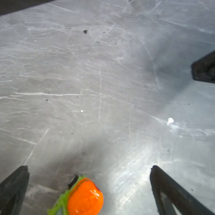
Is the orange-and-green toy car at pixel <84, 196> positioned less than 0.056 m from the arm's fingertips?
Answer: Yep.
